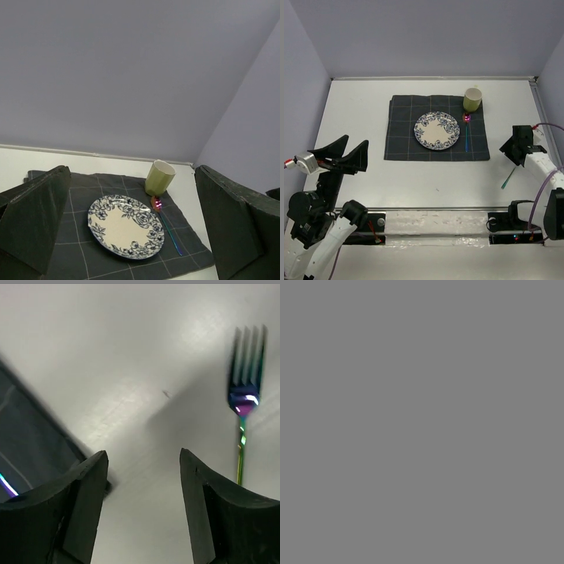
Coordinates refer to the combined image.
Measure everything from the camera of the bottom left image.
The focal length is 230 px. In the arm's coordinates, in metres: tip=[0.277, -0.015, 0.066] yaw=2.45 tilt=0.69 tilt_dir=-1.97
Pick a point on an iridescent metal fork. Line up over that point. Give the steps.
Iridescent metal fork: at (242, 418)
Spot straight below the gripper: (158, 437)
Gap right in the image ≈ 0.065 m
Gap up in the image ≈ 0.019 m
Image right, in the arm's axes = (cos(yaw), sin(yaw)) = (cos(2.45), sin(2.45)) = (-0.770, 0.638)
Image up, in the arm's axes = (-sin(yaw), cos(yaw)) = (-0.638, -0.770)
Move = gap right × image right + gap up × image up = 0.065 × (-0.770, 0.638) + 0.019 × (-0.638, -0.770) = (-0.062, 0.027) m
Goal = tip + move = (0.277, -0.015) + (-0.062, 0.027) = (0.215, 0.012) m
Length of the move = √((-0.062)² + 0.027²) = 0.068 m
Lined up already (within 0.02 m)? 0.068 ≥ 0.02, so no
